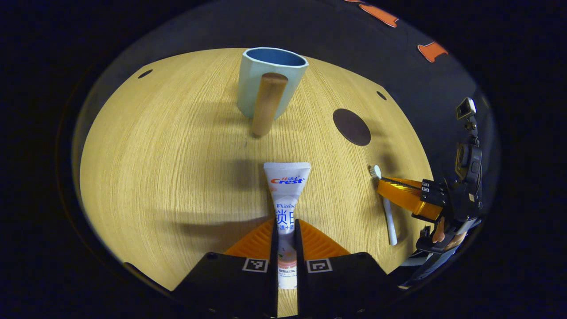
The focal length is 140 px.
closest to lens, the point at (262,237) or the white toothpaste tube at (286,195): point at (262,237)
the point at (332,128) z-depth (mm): 239
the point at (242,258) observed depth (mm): 69
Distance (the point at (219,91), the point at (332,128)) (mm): 221
